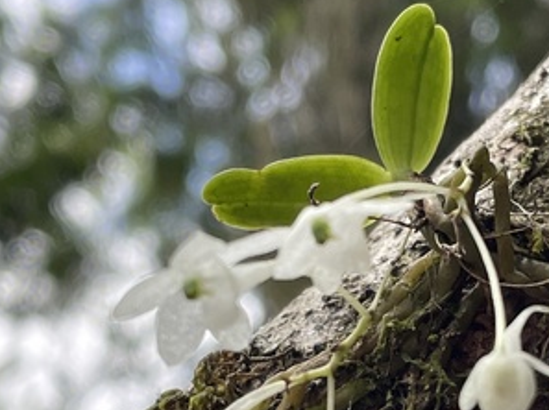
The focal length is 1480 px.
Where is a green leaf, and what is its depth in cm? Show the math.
Position in the image: (287, 187)
Edge pixels: (206, 202), (383, 168)
Size in the image = sqrt((383 - 206)**2 + (202 - 168)**2) = 180 px
Actual size ~ 2.1 cm
Distance = focal length * actual size / size in the image = 1480 * 2.1 / 180 = 17.3 cm
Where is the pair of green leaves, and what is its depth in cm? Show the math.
Position in the image: (392, 133)
Edge pixels: (237, 226), (450, 60)
Size in the image = sqrt((450 - 237)**2 + (226 - 60)**2) = 270 px
Actual size ~ 3.1 cm
Distance = focal length * actual size / size in the image = 1480 * 3.1 / 270 = 17.0 cm
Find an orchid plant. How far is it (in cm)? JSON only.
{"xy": [224, 316], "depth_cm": 13.5}
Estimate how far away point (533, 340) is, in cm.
16.5
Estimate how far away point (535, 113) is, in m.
0.19
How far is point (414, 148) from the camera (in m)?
0.17
